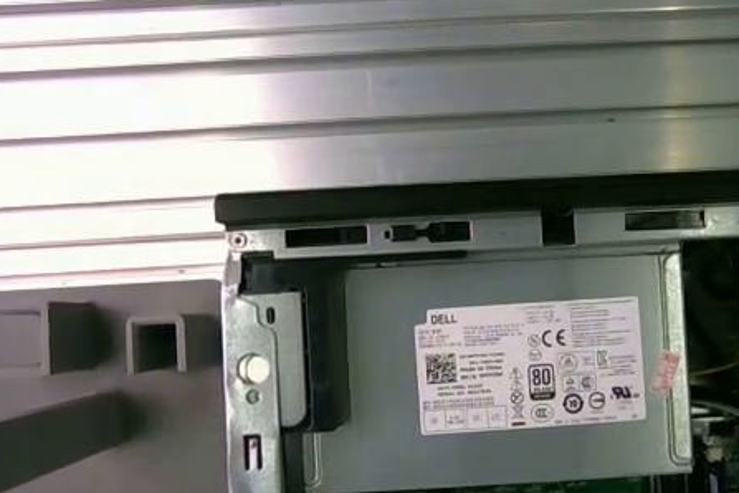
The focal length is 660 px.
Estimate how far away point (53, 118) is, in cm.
38.0
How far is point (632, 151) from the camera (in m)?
0.388
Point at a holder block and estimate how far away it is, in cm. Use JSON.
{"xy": [75, 434], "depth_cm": 32.3}
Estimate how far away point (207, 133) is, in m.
0.382
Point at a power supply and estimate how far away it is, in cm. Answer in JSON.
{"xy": [495, 373], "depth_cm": 22.4}
